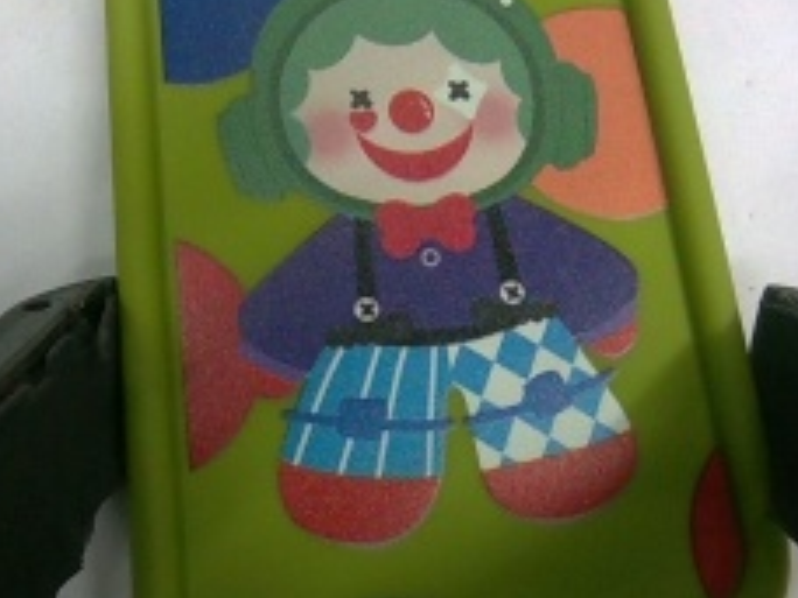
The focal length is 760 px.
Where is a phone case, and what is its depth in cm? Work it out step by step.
Pixel: (453, 529)
Opposite edges: (124, 302), (725, 275)
Apparent size = sqrt((725 - 124)^2 + (302 - 275)^2) = 602 px
True size ≈ 7.3 cm
Depth = focal length * true size / apparent size = 760 * 7.3 / 602 = 9.2 cm
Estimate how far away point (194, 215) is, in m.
0.095
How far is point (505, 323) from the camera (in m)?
0.093
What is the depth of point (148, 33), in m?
0.101
